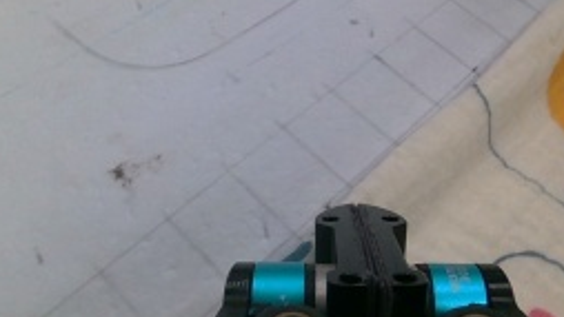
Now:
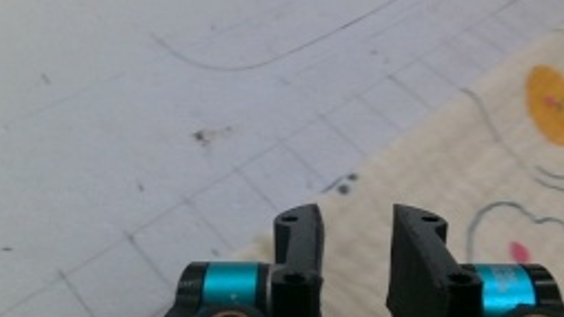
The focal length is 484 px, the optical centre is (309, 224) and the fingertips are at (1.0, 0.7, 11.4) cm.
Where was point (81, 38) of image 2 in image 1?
out of view
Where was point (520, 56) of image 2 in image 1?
[544, 23]
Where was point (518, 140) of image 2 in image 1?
[538, 156]
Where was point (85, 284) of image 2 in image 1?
out of view
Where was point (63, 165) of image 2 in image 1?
out of view
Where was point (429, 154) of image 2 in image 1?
[428, 176]
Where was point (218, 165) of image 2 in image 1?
[144, 213]
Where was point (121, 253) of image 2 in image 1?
out of view
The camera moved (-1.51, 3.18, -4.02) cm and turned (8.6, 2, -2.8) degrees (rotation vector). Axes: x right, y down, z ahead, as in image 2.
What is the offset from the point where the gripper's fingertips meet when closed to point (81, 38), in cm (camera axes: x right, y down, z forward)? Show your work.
In image 1: out of view, so can't triangulate
Estimated depth ≈ 17.5 cm
Right of the camera = (x − centre x) × depth ÷ focal length = (81 − 309) × 17.5 ÷ 484 = -8.2 cm
Down from the camera = (y − centre y) × depth ÷ focal length = (38 − 224) × 17.5 ÷ 484 = -6.7 cm
Offset = (right, down, depth) − fingertips = (-8.2, -6.7, 17.5) − (1.0, 0.7, 11.4) = (-9.2, -7.4, 6.1) cm
Would the fingertips close on that exact spot? no
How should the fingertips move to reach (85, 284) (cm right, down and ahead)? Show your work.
In image 1: out of view, so can't triangulate
Estimated depth ≈ 12.6 cm
Right of the camera = (x − centre x) × depth ÷ focal length = (85 − 309) × 12.6 ÷ 484 = -5.8 cm
Down from the camera = (y − centre y) × depth ÷ focal length = (284 − 224) × 12.6 ÷ 484 = 1.6 cm
Offset = (right, down, depth) − fingertips = (-5.8, 1.6, 12.6) − (1.0, 0.7, 11.4) = (-6.8, 0.9, 1.2) cm
Would the fingertips close on that exact spot? no
